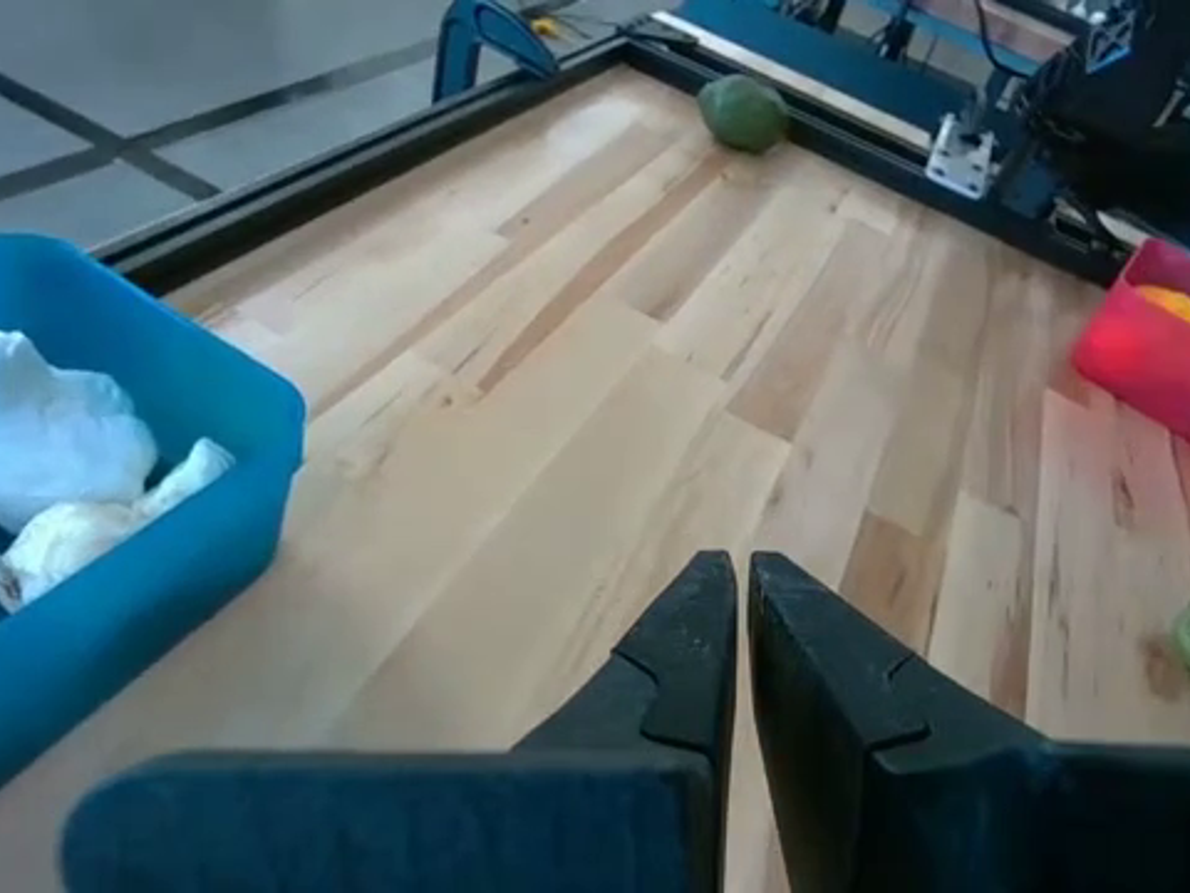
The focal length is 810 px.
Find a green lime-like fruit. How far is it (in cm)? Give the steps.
Location: (744, 107)
Endpoints: (700, 92), (785, 134)
Size in pixels = √((785 − 700)² + (134 − 92)²) = 95 px
Actual size ≈ 7.4 cm
Distance from the camera = focal length × actual size / size in pixels = 810 × 7.4 / 95 = 63.1 cm
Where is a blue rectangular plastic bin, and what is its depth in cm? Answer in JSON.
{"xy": [28, 670], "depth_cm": 19.1}
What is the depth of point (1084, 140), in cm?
60.9
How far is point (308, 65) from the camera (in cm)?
240.3
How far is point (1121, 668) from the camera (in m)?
0.360
